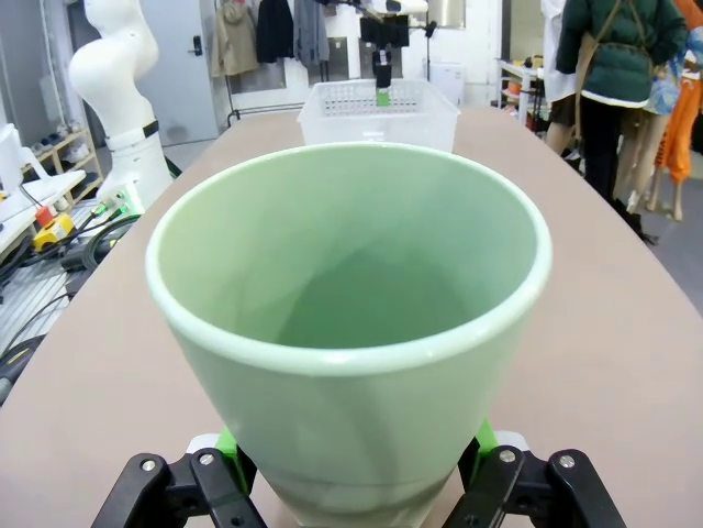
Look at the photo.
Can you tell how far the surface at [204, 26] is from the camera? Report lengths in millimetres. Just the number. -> 2950
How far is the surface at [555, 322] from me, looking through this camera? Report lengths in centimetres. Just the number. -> 27.3
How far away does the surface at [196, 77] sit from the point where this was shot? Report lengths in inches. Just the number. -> 125.7
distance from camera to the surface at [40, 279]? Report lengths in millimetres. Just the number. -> 624
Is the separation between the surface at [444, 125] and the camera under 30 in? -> yes
